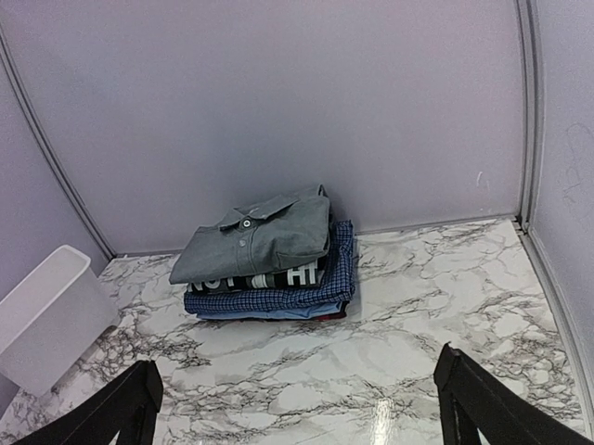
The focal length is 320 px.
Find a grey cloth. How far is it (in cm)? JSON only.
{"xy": [279, 234], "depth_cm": 48.5}
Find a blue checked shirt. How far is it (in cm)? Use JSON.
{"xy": [337, 287], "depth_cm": 46.2}
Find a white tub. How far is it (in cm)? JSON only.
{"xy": [57, 312], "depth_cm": 50.3}
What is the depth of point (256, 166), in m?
0.660
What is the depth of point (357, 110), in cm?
54.5
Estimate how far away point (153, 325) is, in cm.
61.5
